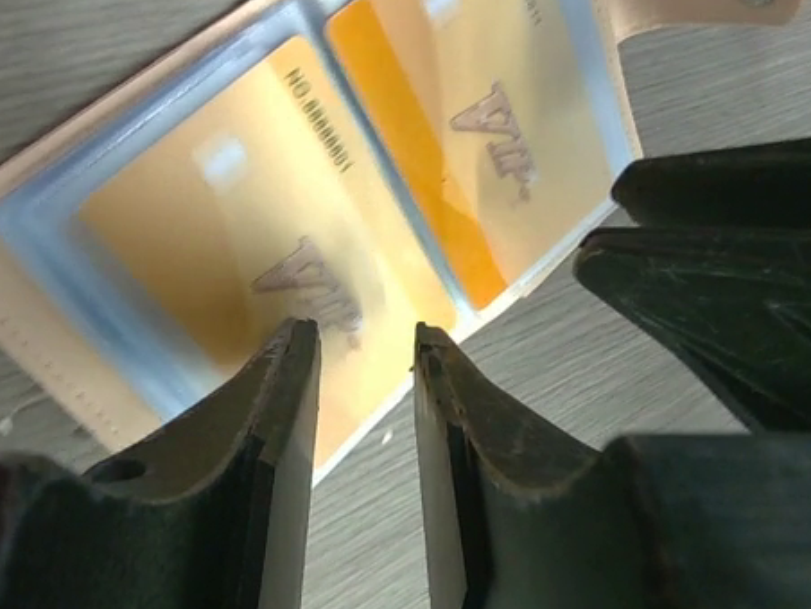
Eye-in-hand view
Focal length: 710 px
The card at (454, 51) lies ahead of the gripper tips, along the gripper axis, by 2 inches.
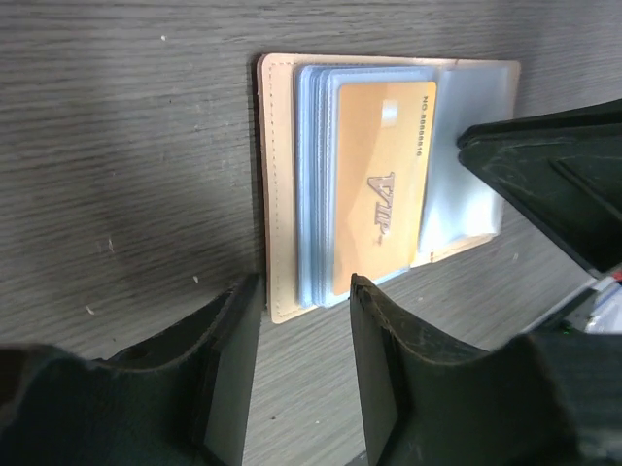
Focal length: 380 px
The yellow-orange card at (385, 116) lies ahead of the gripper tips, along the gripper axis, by 2 inches.
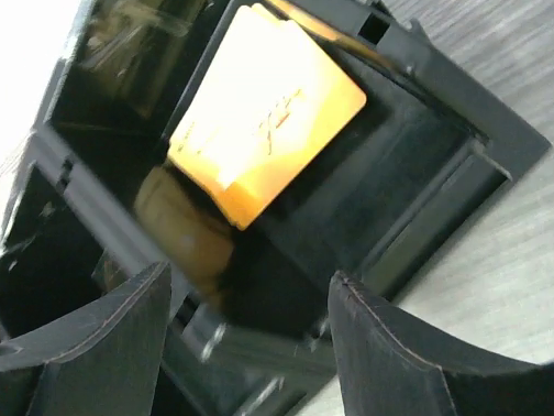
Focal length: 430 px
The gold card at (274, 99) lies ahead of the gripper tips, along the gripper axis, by 3 inches.
